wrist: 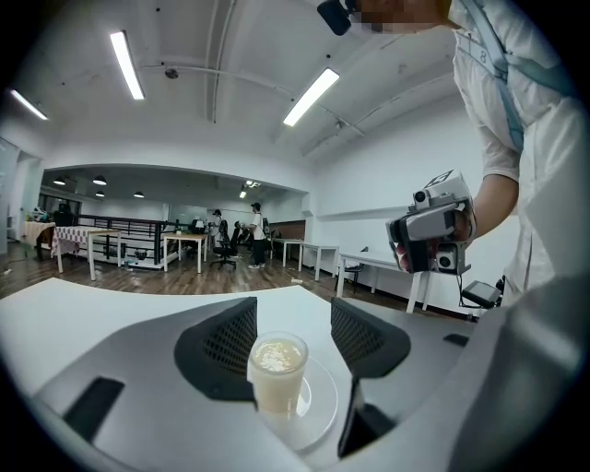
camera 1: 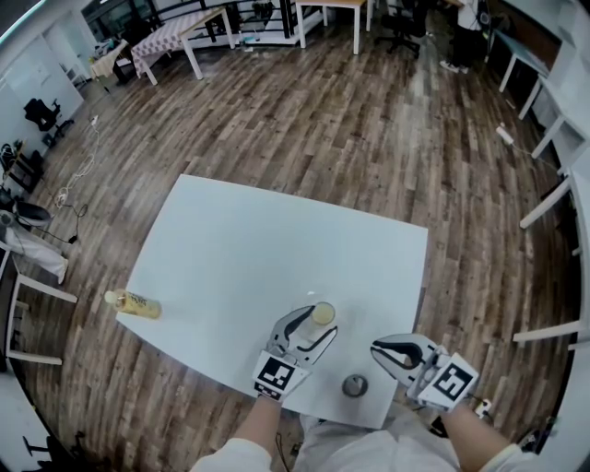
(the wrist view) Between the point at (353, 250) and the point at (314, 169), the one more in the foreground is the point at (353, 250).
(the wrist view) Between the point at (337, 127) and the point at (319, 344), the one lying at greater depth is the point at (337, 127).
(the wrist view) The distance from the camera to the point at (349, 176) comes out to 2.78 m.
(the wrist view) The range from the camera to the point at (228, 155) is 2.71 m.
